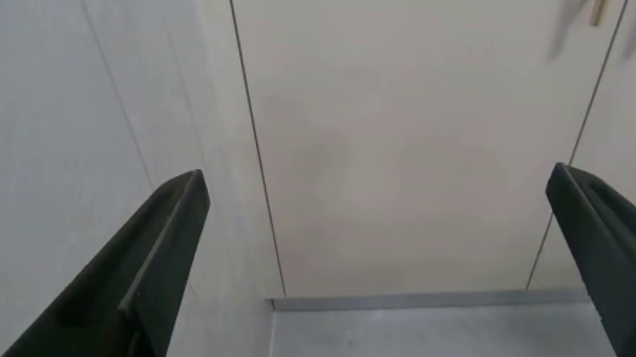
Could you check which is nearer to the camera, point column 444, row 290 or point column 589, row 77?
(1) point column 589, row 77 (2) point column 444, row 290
1
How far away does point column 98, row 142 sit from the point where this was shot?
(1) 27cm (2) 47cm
1
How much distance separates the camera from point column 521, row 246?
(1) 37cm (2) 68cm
2
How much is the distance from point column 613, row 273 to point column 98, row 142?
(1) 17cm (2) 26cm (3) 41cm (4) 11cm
2
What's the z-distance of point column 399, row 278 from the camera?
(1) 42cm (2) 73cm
2
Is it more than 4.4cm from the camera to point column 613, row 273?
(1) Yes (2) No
1
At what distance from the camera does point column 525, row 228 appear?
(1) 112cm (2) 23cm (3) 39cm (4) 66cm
4
